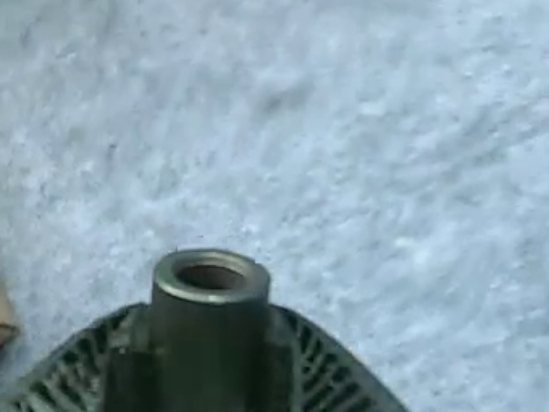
The smooth black tubular sleeve at (201, 398) and the spot at (281, 39) are 12.1 cm apart.
The spot at (188, 411) and the spot at (241, 181) are 9.3 cm apart.
The spot at (134, 20) and the spot at (548, 21) are 11.9 cm apart.
The spot at (372, 54) and the spot at (485, 411) are 9.4 cm apart.
